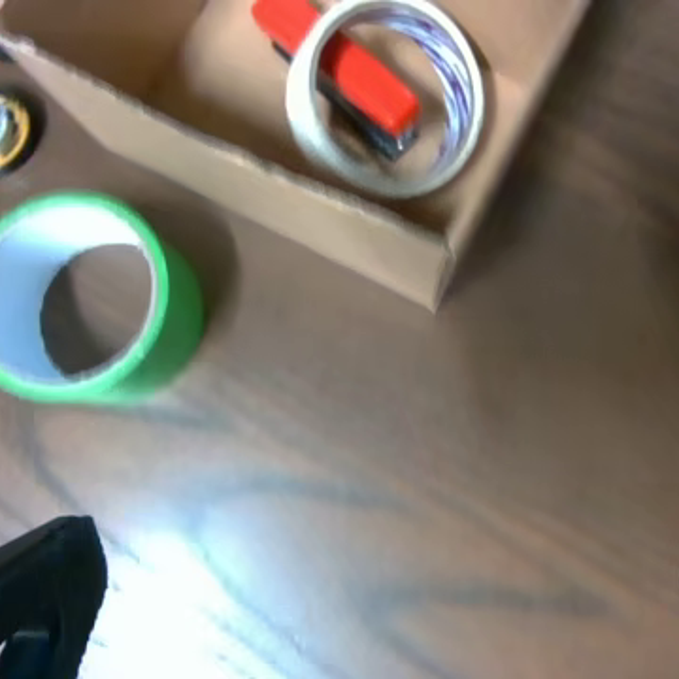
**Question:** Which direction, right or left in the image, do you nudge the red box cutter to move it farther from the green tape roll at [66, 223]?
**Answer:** right

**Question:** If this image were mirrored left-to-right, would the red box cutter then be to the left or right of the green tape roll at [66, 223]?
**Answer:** left

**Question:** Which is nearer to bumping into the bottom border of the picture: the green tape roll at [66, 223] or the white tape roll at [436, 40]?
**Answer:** the green tape roll

